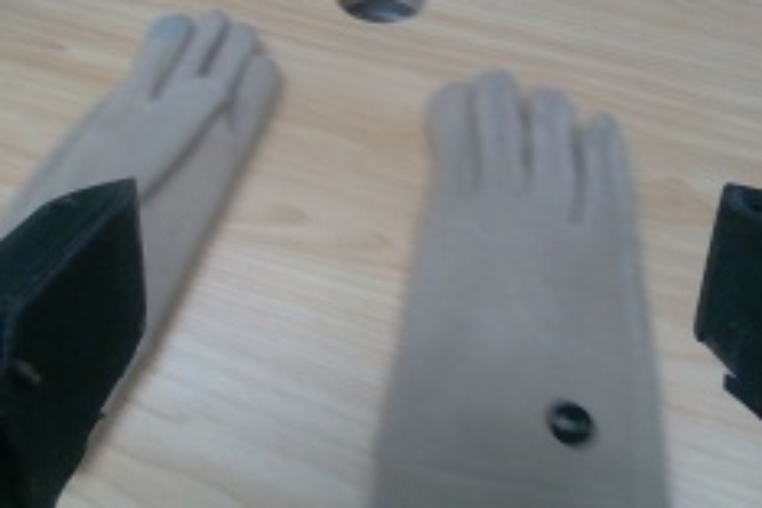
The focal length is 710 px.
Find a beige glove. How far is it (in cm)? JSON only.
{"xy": [506, 499], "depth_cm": 20.7}
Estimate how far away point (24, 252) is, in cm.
7.4
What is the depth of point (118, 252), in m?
0.085
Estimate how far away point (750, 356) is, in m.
0.083
